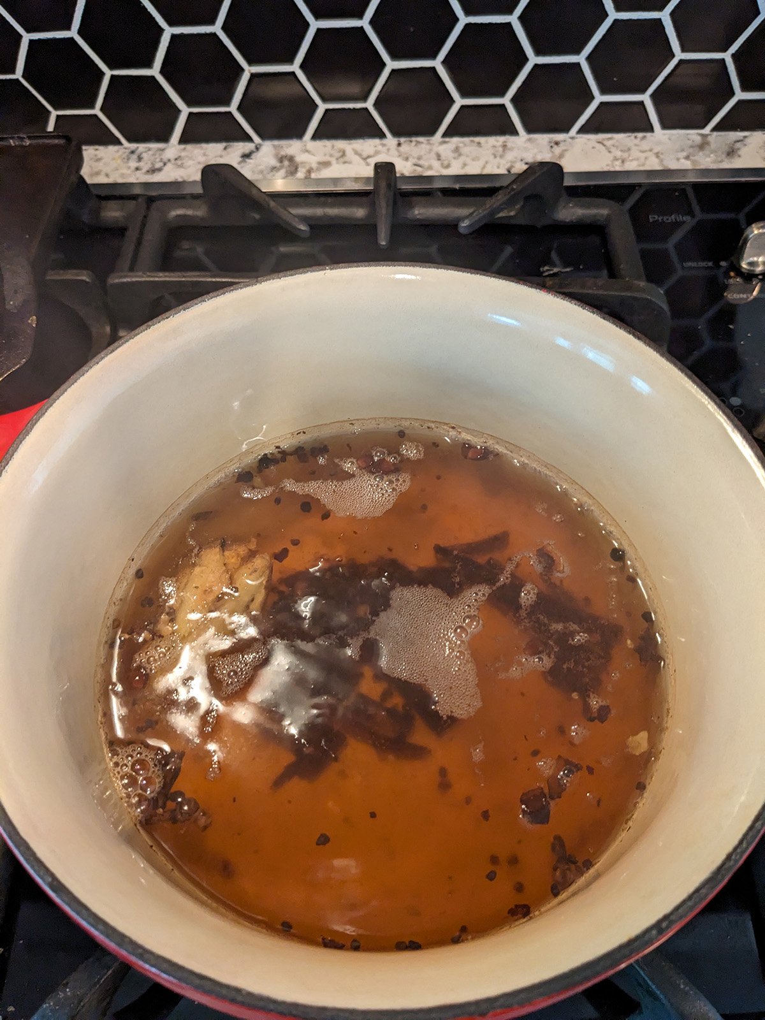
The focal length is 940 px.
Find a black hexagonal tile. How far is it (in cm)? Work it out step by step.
Position in the image: (693, 94)
Opposite edges: (659, 117), (727, 69)
Size in the image = √((727 − 659)² + (117 − 69)²) = 83 px
Real size ≈ 5.4 cm
Distance from the camera = focal length × real size ÷ size in the image = 940 × 5.4 ÷ 83 = 61.2 cm
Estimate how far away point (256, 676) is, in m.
0.537
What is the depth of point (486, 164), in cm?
63.2
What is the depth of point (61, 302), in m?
0.553
